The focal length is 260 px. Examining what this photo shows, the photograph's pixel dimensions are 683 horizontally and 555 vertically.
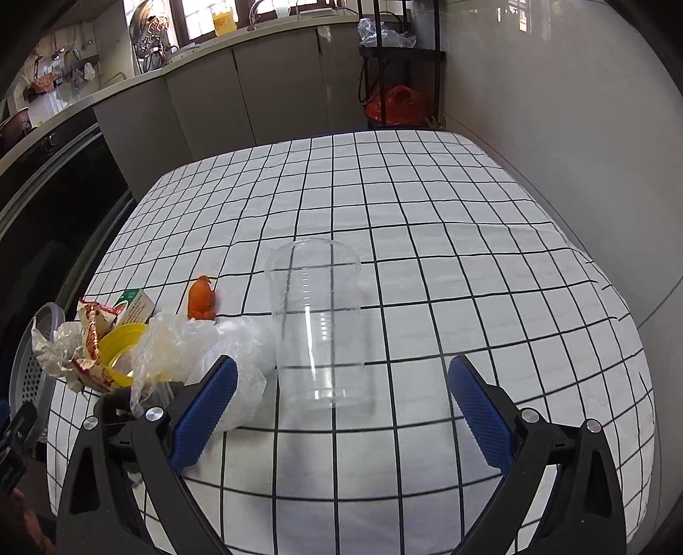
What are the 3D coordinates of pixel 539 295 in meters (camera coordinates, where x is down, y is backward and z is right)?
(0.003, -0.194, 0.182)

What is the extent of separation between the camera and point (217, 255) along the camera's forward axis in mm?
265

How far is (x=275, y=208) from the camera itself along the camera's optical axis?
0.306 metres

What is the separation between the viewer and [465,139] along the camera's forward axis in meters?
0.406

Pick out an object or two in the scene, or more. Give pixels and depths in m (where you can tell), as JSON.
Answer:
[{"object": "clear plastic cup", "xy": [320, 325]}, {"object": "bag", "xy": [205, 346], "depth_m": 0.145}, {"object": "yellow lid", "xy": [120, 346], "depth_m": 0.166}, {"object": "white wall", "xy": [555, 128]}]

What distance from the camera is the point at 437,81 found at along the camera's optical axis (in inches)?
22.46

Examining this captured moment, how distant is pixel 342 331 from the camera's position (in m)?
0.197

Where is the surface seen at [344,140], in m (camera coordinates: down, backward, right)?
(-0.267, -0.411, 0.002)

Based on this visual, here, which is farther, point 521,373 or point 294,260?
point 294,260

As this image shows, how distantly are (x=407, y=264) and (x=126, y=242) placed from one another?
1.427 feet

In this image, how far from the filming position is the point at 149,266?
27.4 centimetres

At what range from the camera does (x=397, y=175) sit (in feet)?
1.078

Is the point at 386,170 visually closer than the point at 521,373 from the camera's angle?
No

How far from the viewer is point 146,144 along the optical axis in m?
0.690

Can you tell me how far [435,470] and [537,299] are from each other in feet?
0.556

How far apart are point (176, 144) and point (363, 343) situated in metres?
1.277

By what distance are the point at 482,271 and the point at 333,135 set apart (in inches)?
14.61

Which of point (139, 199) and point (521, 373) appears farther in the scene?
point (139, 199)
